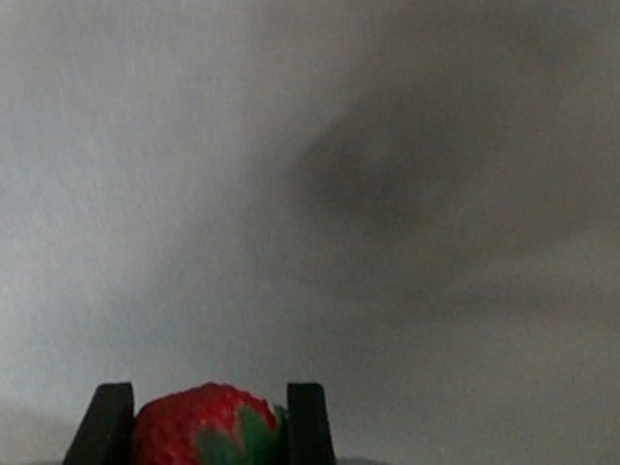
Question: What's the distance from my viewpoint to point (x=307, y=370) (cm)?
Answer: about 21.5 centimeters

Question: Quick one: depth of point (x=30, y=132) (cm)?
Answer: about 18.4 centimeters

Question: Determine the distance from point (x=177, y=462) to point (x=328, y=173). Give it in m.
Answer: about 0.071 meters

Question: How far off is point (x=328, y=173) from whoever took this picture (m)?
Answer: about 0.178 meters

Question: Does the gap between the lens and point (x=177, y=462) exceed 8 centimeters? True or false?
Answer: true

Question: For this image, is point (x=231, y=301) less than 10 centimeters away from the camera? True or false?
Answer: false

